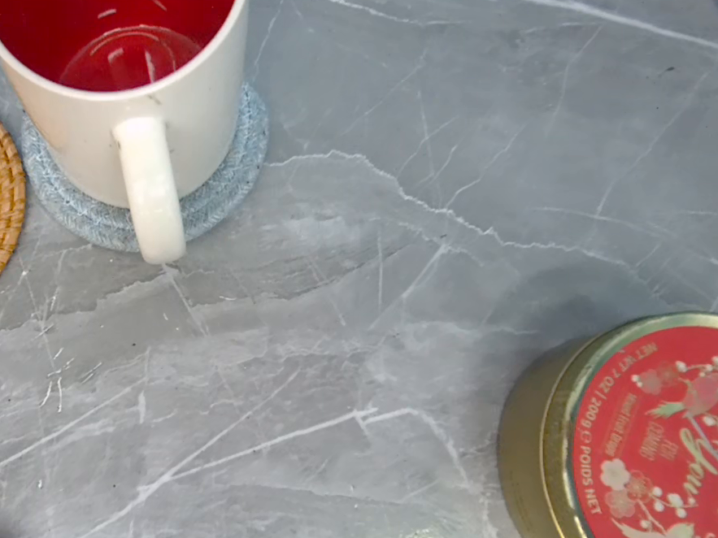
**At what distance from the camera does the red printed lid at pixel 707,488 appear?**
8.3 inches

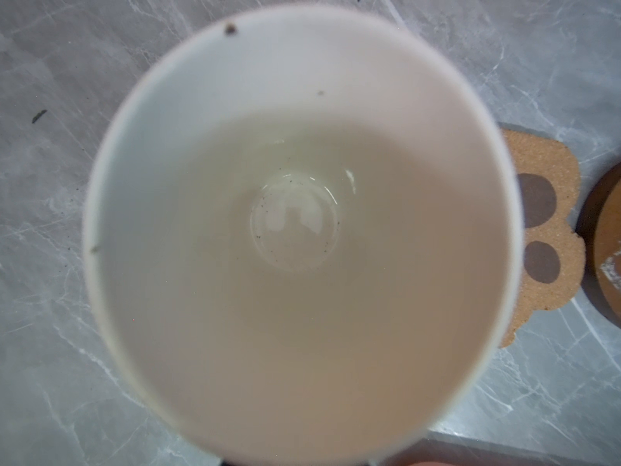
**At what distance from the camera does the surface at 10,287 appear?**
6.5 inches

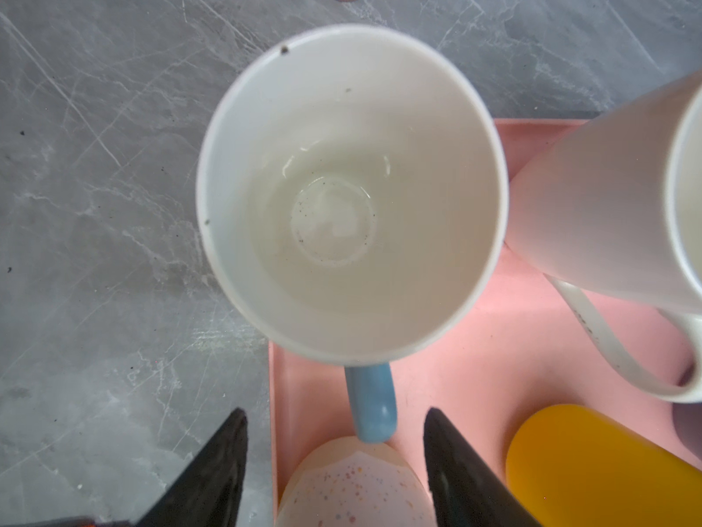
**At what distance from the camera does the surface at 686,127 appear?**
3.5 inches

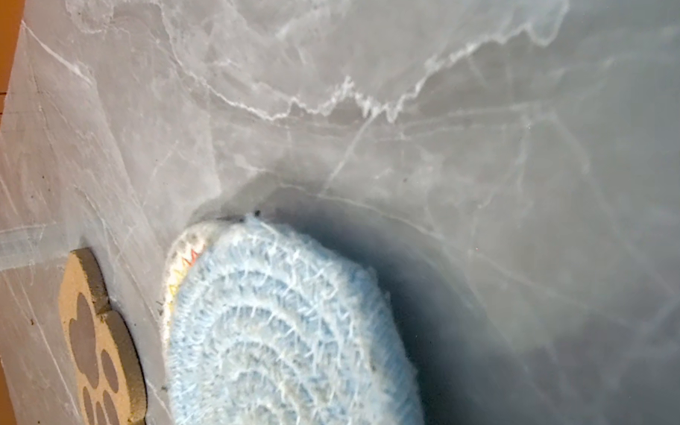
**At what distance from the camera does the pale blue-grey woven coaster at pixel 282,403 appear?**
4.8 inches

